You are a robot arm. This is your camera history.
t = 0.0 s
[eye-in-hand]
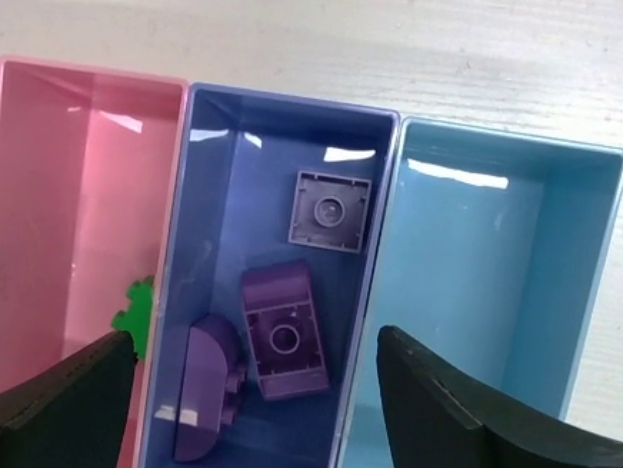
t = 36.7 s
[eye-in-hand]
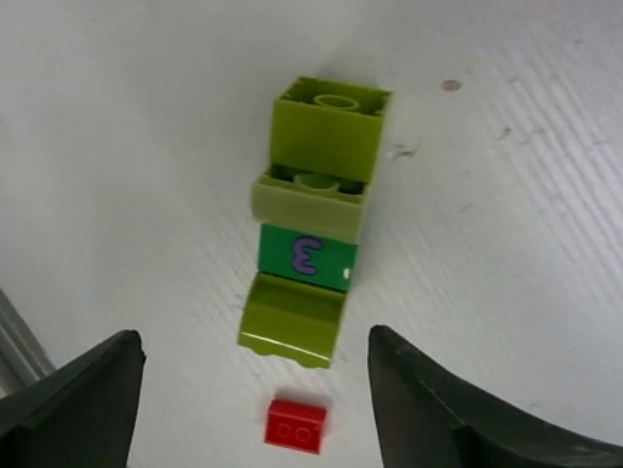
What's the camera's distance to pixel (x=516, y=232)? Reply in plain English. The depth of pixel (x=516, y=232) is 20.6cm.
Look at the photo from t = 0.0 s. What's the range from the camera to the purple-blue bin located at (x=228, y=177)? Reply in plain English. The distance between the lens and the purple-blue bin located at (x=228, y=177) is 26.6cm.
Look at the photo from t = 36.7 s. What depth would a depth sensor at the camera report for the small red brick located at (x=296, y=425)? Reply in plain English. The small red brick located at (x=296, y=425) appears at a camera distance of 23.2cm.
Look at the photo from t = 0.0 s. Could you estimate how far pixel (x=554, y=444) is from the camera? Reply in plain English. The camera is separated from pixel (x=554, y=444) by 7.2cm.
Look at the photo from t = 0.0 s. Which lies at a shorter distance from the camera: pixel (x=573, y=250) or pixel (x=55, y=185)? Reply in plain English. When pixel (x=573, y=250) and pixel (x=55, y=185) are compared by distance to the camera, the closer is pixel (x=573, y=250).
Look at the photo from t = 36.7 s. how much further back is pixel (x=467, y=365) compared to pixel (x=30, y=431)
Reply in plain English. Subtracting the depth of pixel (x=30, y=431) from that of pixel (x=467, y=365) gives 14.0cm.
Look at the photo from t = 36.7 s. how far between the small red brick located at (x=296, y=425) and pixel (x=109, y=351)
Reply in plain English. The segment joining the small red brick located at (x=296, y=425) and pixel (x=109, y=351) has a length of 12.9cm.
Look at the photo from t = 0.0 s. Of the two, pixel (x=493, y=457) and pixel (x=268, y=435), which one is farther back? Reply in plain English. From the camera's viewpoint, the farther of pixel (x=493, y=457) and pixel (x=268, y=435) is pixel (x=268, y=435).
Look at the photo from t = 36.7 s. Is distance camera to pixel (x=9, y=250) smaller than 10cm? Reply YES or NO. NO
